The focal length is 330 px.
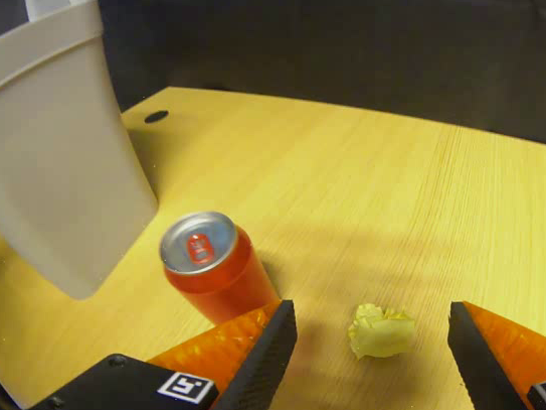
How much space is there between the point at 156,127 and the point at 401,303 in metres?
0.526

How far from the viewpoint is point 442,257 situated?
261 mm

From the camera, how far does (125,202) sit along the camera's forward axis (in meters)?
0.326

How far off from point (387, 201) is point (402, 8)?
0.278m

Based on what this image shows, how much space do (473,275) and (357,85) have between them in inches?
14.24

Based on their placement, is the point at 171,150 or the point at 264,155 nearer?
the point at 264,155

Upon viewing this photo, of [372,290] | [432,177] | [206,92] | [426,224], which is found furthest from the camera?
[206,92]

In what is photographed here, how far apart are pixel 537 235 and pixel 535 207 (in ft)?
0.158

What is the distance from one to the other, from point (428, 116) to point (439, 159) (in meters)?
0.114

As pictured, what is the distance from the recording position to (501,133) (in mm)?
375

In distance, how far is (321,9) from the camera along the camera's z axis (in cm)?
36.7

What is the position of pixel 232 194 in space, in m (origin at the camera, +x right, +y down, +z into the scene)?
(-0.048, -0.013, 0.380)

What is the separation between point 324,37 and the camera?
407 millimetres

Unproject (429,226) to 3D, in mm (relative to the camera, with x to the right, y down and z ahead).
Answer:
(154, 26, 291)

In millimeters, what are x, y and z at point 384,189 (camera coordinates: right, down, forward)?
(123, -19, 340)

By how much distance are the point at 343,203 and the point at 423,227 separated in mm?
90

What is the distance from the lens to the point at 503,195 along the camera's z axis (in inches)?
11.62

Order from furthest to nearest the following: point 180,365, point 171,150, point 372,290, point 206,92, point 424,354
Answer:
point 206,92 > point 171,150 > point 372,290 > point 424,354 > point 180,365

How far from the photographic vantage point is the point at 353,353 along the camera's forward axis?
0.709 ft

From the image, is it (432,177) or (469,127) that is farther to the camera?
(469,127)

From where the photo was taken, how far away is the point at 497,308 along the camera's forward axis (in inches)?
8.16

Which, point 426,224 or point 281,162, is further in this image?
point 281,162

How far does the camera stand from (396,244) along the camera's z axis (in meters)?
0.283
